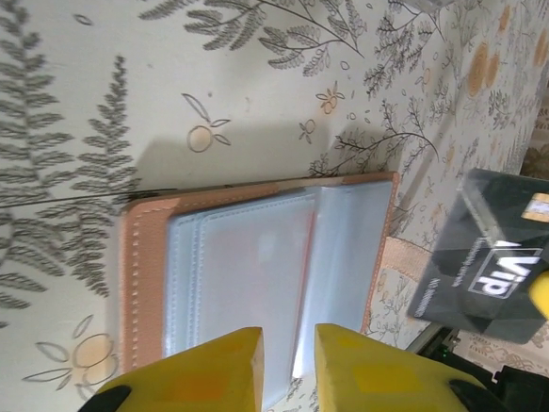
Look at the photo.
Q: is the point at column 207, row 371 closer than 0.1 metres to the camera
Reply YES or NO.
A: YES
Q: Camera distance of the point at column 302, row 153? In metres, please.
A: Roughly 0.147 metres from the viewpoint.
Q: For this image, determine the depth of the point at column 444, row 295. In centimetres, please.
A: Depth: 15.3 centimetres.
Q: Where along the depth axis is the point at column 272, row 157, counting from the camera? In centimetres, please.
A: Depth: 13.4 centimetres.
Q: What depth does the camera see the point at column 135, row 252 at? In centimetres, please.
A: The depth is 9.8 centimetres.
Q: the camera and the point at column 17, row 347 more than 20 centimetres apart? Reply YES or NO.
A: NO
